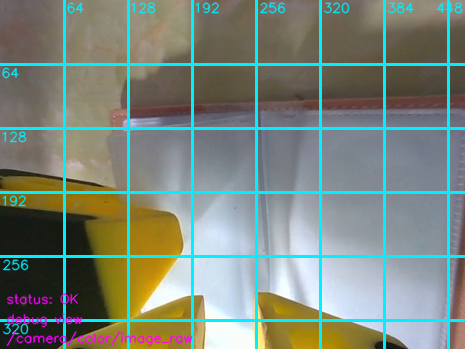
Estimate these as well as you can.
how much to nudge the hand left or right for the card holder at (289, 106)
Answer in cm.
right by 2.1
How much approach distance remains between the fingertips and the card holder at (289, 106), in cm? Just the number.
4.4
